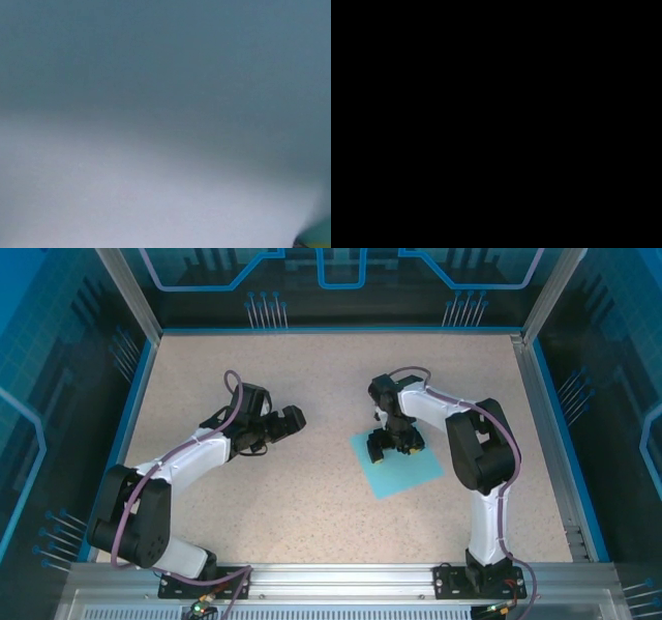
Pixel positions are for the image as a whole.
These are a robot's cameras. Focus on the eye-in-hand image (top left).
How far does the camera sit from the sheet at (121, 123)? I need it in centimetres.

7

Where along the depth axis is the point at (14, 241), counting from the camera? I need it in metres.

0.09

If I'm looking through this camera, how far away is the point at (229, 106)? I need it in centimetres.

7

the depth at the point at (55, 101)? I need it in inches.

3

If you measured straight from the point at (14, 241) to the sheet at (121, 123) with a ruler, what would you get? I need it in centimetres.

4

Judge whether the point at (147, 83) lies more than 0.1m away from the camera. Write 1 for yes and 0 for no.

0

